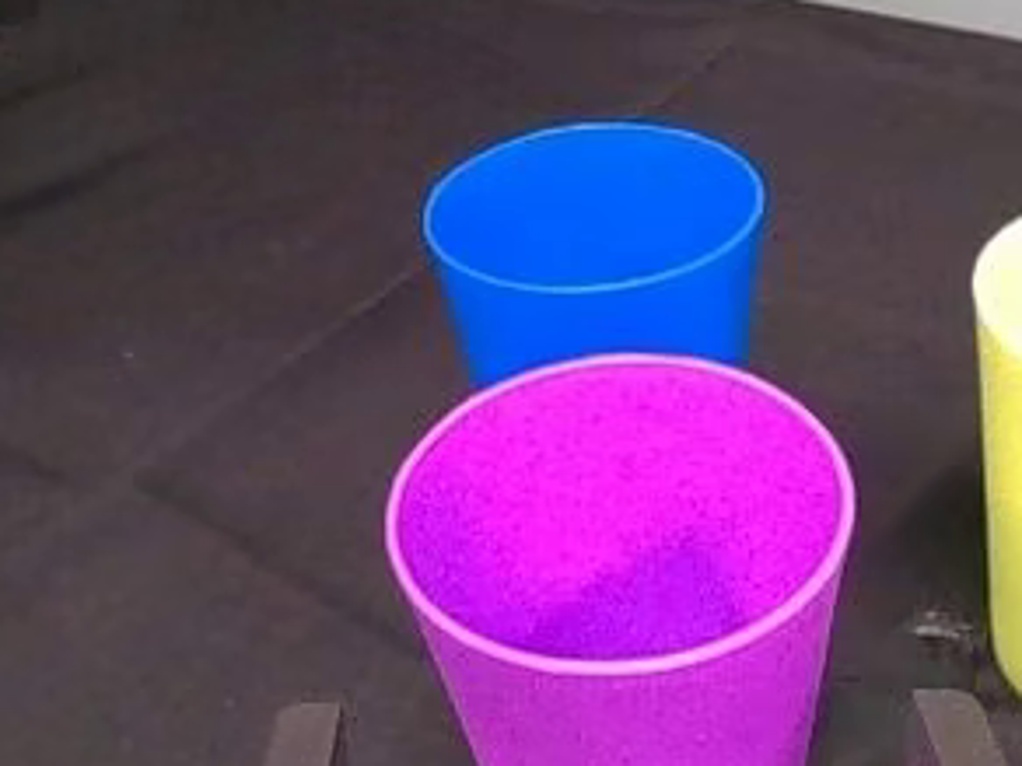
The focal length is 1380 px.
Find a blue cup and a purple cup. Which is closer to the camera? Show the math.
Blue cup: at (582, 236), depth ≈ 29.5 cm
Purple cup: at (621, 526), depth ≈ 22.7 cm
Compare the depths: 22.7 < 29.5
Answer: purple cup
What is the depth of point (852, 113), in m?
0.458
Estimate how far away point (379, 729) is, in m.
0.262
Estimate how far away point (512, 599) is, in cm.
22.3
